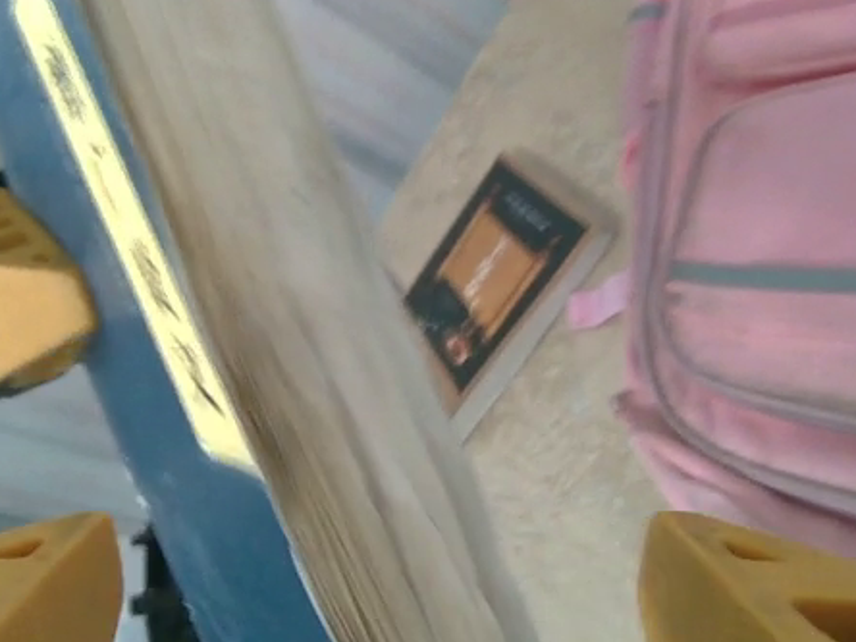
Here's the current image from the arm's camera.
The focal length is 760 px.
Toward the bag at x=810, y=400, the book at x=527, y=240 must move in the image in this vertical direction: down.
direction to move the bag at x=810, y=400 to reach the book, left or right: left
the depth move for the bag at x=810, y=400 to reach the book, relative to the camera, is farther
